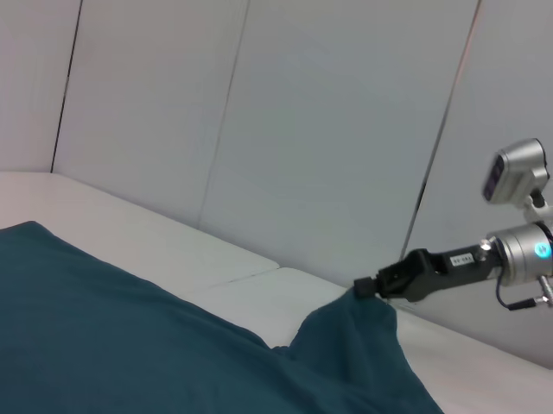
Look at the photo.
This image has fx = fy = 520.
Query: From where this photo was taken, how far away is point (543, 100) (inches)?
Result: 28.9 in
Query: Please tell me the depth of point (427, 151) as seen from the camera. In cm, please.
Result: 80.7 cm
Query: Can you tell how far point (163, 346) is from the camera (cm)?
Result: 50.4 cm
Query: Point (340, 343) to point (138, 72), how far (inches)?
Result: 28.7 in
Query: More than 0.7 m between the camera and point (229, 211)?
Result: yes
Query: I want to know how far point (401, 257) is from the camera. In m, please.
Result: 0.837 m
